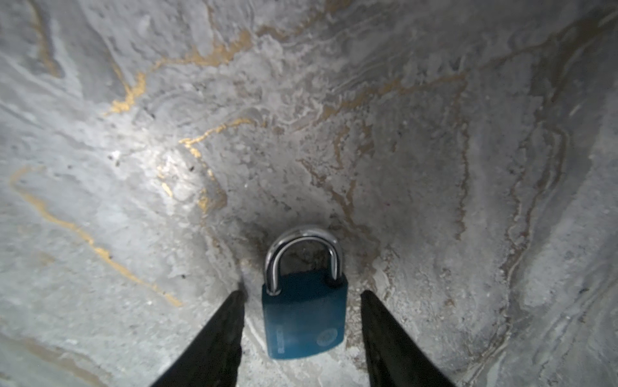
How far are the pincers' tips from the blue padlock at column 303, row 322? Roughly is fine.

Approximately 7 millimetres

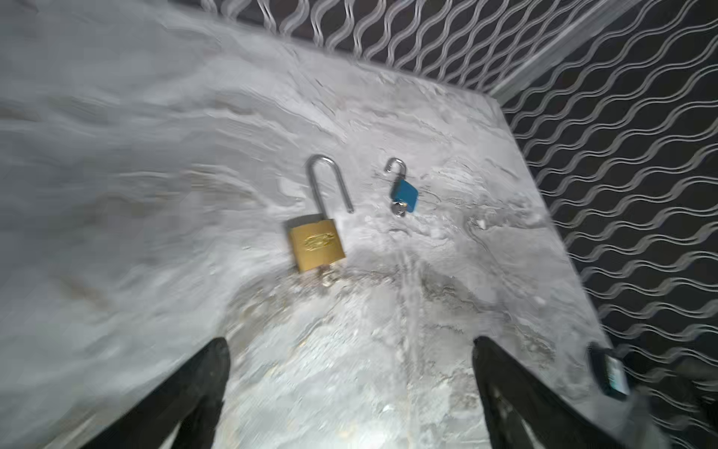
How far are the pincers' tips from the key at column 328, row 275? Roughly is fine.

Approximately 192 millimetres

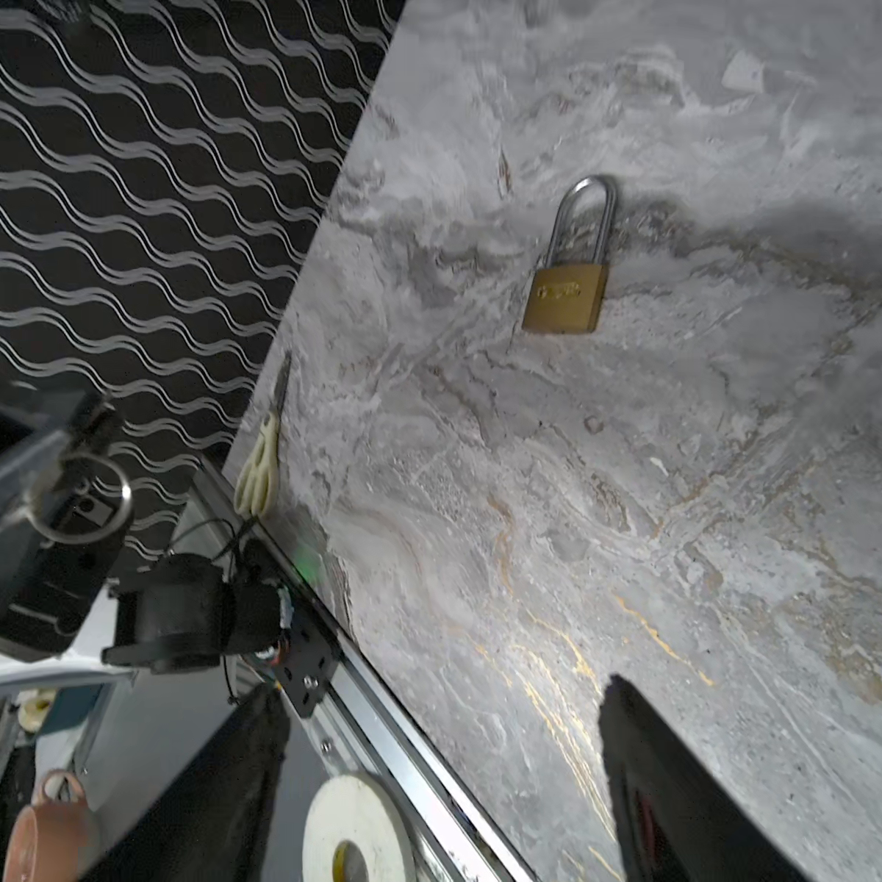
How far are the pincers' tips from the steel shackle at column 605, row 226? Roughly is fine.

Approximately 340 millimetres

